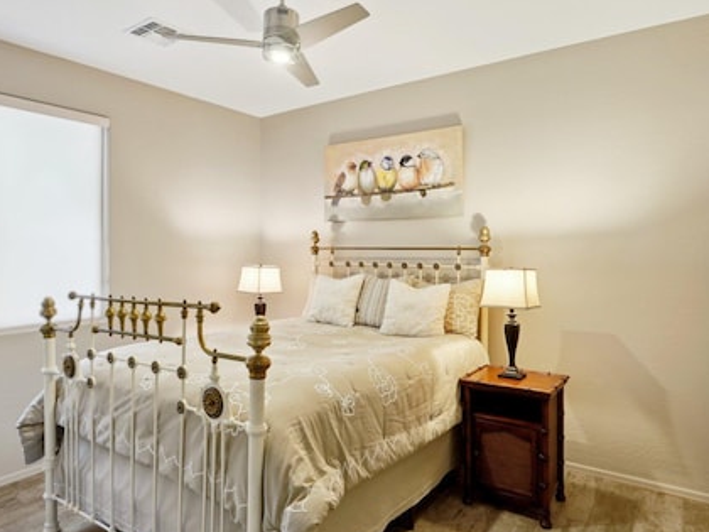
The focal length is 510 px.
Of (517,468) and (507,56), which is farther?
(507,56)

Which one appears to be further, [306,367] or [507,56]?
[507,56]

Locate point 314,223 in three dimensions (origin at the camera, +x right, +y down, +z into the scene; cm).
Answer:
(-37, -40, 464)

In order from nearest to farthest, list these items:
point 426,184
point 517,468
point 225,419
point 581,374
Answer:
point 225,419 < point 517,468 < point 581,374 < point 426,184

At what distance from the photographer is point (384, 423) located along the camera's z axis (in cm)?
236

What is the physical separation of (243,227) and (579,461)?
3344 mm

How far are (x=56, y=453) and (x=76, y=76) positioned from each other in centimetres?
250

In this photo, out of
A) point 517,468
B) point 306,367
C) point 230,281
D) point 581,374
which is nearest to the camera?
point 306,367

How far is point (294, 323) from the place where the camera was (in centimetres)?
377

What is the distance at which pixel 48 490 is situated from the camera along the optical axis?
252cm

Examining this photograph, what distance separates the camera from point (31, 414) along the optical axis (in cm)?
254

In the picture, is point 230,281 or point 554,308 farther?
point 230,281

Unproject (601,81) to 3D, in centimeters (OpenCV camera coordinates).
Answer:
(157, -117, 319)

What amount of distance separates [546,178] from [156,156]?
2988mm

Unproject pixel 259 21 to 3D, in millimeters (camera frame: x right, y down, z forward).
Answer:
(-555, -1423, 2839)

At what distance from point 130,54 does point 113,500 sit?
2735 millimetres

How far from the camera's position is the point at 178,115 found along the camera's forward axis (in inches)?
165

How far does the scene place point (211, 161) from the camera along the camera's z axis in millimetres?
4521

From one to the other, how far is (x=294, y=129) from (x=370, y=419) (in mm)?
3262

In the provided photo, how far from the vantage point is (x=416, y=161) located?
13.0ft

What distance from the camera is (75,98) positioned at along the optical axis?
3462 millimetres

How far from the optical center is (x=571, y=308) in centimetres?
335

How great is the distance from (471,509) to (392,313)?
47.4 inches
